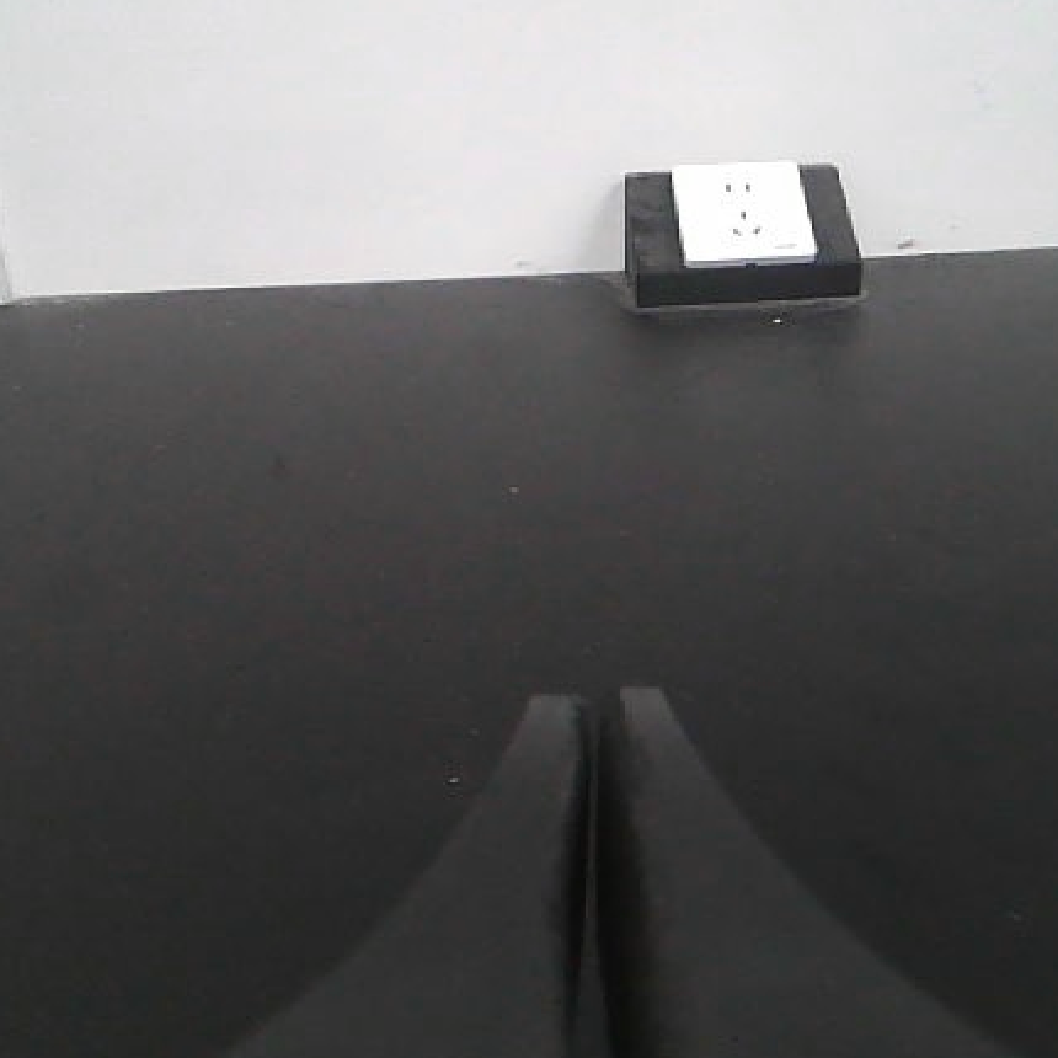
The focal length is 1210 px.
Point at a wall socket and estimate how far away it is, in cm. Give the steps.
Location: (744, 215)
Edges: (677, 218), (808, 210)
Size in pixels = sqrt((808 - 677)**2 + (218 - 210)**2) = 131 px
Physical size ~ 8.8 cm
Distance = focal length * physical size / size in pixels = 1210 * 8.8 / 131 = 81.3 cm
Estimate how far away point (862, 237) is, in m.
0.885
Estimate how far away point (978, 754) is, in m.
0.360
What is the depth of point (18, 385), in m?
0.659
